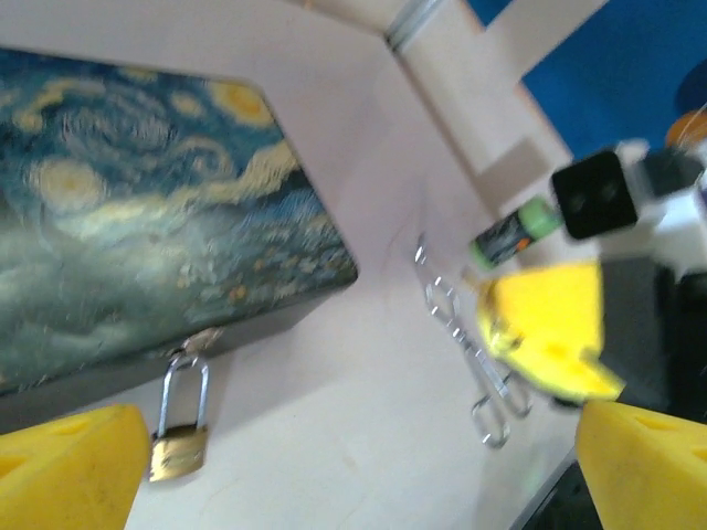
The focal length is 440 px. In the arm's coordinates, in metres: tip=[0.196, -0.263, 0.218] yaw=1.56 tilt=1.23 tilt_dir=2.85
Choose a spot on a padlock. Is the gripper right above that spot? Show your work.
Padlock: at (179, 447)
Where the gripper would land: below the image
Gap right in the image ≈ 0.013 m
Gap up in the image ≈ 0.040 m
Image right, in the arm's axes = (cos(yaw), sin(yaw)) = (cos(1.56), sin(1.56)) = (0.011, 1.000)
Image up, in the arm's axes = (-sin(yaw), cos(yaw)) = (-1.000, 0.011)
Move = gap right * image right + gap up * image up = 0.013 * (0.011, 1.000) + 0.040 * (-1.000, 0.011) = (-0.040, 0.013) m
Goal = tip + move = (0.196, -0.263) + (-0.040, 0.013) = (0.156, -0.250) m
Distance to move = sqrt((-0.040)^2 + 0.013^2) = 0.042 m
Lined up (within 0.02 m)? 0.042 >= 0.02, so no
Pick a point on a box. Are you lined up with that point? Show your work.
Box: at (145, 244)
Where the gripper would land: below the image
Gap right in the image ≈ -0.045 m
Gap up in the image ≈ 0.113 m
Image right, in the arm's axes = (cos(yaw), sin(yaw)) = (cos(1.56), sin(1.56)) = (0.011, 1.000)
Image up, in the arm's axes = (-sin(yaw), cos(yaw)) = (-1.000, 0.011)
Move = gap right * image right + gap up * image up = -0.045 * (0.011, 1.000) + 0.113 * (-1.000, 0.011) = (-0.113, -0.044) m
Goal = tip + move = (0.196, -0.263) + (-0.113, -0.044) = (0.083, -0.307) m
Distance to move = sqrt((-0.113)^2 + (-0.044)^2) = 0.121 m
Lined up (within 0.02 m)? 0.121 >= 0.02, so no
